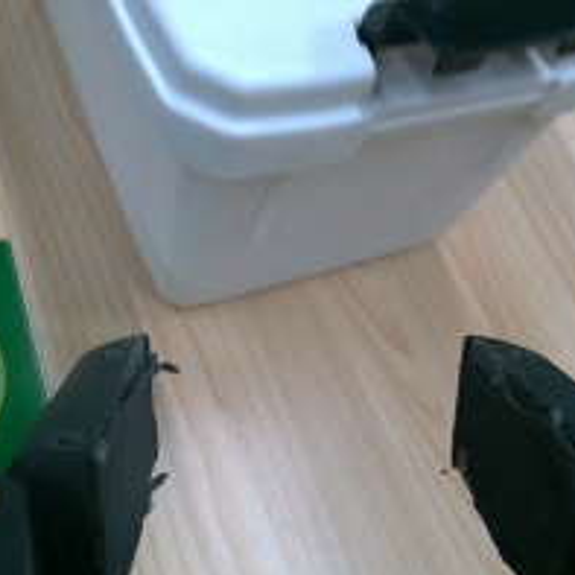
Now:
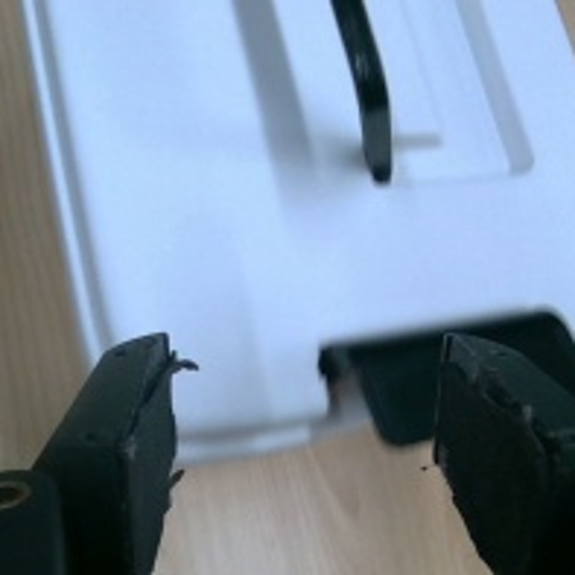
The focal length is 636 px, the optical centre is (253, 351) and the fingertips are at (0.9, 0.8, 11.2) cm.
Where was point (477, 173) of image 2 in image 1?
out of view
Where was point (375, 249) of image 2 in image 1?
out of view
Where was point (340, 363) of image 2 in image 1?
[376, 32]
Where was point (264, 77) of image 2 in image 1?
out of view
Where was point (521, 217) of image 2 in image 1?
out of view
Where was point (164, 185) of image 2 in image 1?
out of view
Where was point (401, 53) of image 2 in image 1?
out of view
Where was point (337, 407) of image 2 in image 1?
[380, 84]
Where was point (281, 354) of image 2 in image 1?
[320, 24]
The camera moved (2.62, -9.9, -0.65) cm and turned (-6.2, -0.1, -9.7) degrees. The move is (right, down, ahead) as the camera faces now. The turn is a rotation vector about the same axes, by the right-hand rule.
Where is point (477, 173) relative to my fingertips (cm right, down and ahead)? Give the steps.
In image 1: out of view, so can't triangulate
Depth by eye ≈ 19.8 cm
Right of the camera = (x - centre x) × depth / focal length = (477 - 253) × 19.8 / 636 = 7.0 cm
Down from the camera = (y - centre y) × depth / focal length = (173 - 351) × 19.8 / 636 = -5.5 cm
From the fingertips = (right, down, depth) - fingertips = (7.0, -5.5, 19.8) - (0.9, 0.8, 11.2) = (6.1, -6.3, 8.6) cm
Between the fingers? no
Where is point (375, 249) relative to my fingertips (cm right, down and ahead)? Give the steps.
In image 1: out of view, so can't triangulate
Depth by eye ≈ 17.7 cm
Right of the camera = (x - centre x) × depth / focal length = (375 - 253) × 17.7 / 636 = 3.4 cm
Down from the camera = (y - centre y) × depth / focal length = (249 - 351) × 17.7 / 636 = -2.8 cm
From the fingertips = (right, down, depth) - fingertips = (3.4, -2.8, 17.7) - (0.9, 0.8, 11.2) = (2.5, -3.6, 6.5) cm
Between the fingers? no
